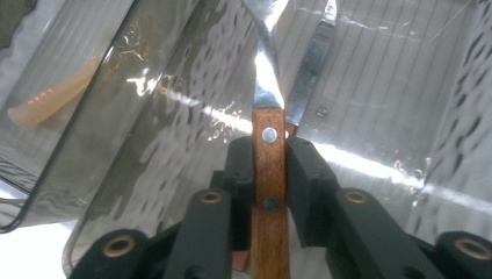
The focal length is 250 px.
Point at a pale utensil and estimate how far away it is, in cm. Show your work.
Pixel: (51, 97)
Edges: (53, 84), (65, 103)
Apparent size = √((65 − 53)² + (103 − 84)²) = 22 px
Actual size ≈ 1.7 cm
Distance from the camera = focal length × actual size / apparent size = 250 × 1.7 / 22 = 19.3 cm
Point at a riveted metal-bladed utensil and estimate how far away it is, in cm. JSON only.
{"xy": [268, 144], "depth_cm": 8.6}
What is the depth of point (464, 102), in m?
0.148
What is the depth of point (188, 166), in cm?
18.1
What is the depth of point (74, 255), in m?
0.106
